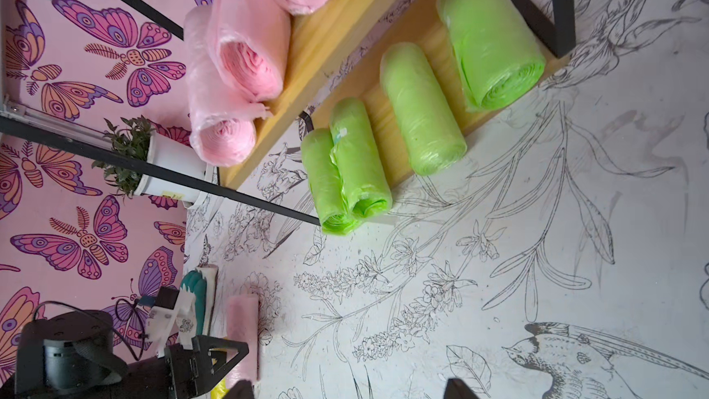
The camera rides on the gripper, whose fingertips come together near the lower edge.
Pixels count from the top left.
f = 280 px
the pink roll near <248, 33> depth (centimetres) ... 17.0
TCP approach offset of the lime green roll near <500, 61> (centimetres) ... 20.8
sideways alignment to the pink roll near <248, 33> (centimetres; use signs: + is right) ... -6.2
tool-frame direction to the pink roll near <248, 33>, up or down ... up
